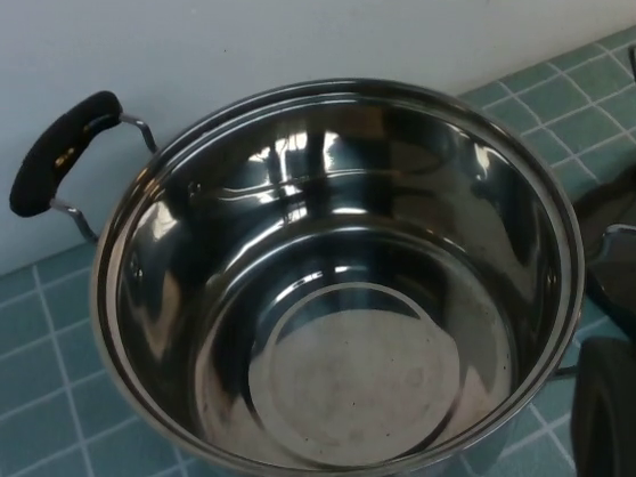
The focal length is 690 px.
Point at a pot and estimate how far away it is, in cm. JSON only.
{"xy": [337, 277], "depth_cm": 47.4}
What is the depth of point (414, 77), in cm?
56.2
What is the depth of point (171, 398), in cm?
34.9
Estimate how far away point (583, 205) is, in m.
0.519
